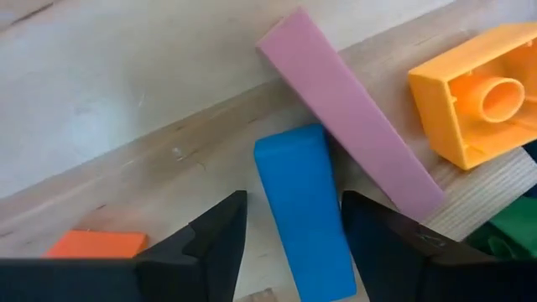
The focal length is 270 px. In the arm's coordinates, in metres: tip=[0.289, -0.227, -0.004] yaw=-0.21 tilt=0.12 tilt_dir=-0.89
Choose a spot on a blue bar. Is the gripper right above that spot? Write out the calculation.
Blue bar: pixel (304, 210)
Spot straight below the gripper: (296, 201)
Offset right in the image: about 0.001 m
Offset up in the image: about 0.004 m
Image right, in the arm's axes = (cos(yaw), sin(yaw)) = (cos(-0.21), sin(-0.21)) = (0.978, -0.208)
Image up, in the arm's axes = (-sin(yaw), cos(yaw)) = (0.208, 0.978)
Move = offset right * image right + offset up * image up = 0.001 * (0.978, -0.208) + 0.004 * (0.208, 0.978) = (0.002, 0.004) m
Goal = tip + move = (0.289, -0.227) + (0.002, 0.004) = (0.291, -0.223) m
Length of the move = sqrt(0.002^2 + 0.004^2) = 0.004 m
Lined up (within 0.02 m)? 0.004 < 0.02, so yes
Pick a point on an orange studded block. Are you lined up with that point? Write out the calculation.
Orange studded block: pixel (478, 80)
Spot straight below the gripper: (296, 201)
Offset right in the image: about 0.050 m
Offset up in the image: about 0.050 m
Image right, in the arm's axes = (cos(yaw), sin(yaw)) = (cos(-0.21), sin(-0.21)) = (0.978, -0.208)
Image up, in the arm's axes = (-sin(yaw), cos(yaw)) = (0.208, 0.978)
Move = offset right * image right + offset up * image up = 0.050 * (0.978, -0.208) + 0.050 * (0.208, 0.978) = (0.059, 0.038) m
Goal = tip + move = (0.289, -0.227) + (0.059, 0.038) = (0.348, -0.189) m
Length of the move = sqrt(0.059^2 + 0.038^2) = 0.070 m
Lined up (within 0.02 m)? 0.070 >= 0.02, so no
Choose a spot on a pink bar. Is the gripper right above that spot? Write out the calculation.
Pink bar: pixel (348, 126)
Spot straight below the gripper: (296, 201)
Offset right in the image: about 0.013 m
Offset up in the image: about 0.035 m
Image right, in the arm's axes = (cos(yaw), sin(yaw)) = (cos(-0.21), sin(-0.21)) = (0.978, -0.208)
Image up, in the arm's axes = (-sin(yaw), cos(yaw)) = (0.208, 0.978)
Move = offset right * image right + offset up * image up = 0.013 * (0.978, -0.208) + 0.035 * (0.208, 0.978) = (0.020, 0.032) m
Goal = tip + move = (0.289, -0.227) + (0.020, 0.032) = (0.309, -0.195) m
Length of the move = sqrt(0.020^2 + 0.032^2) = 0.038 m
Lined up (within 0.02 m)? 0.038 >= 0.02, so no
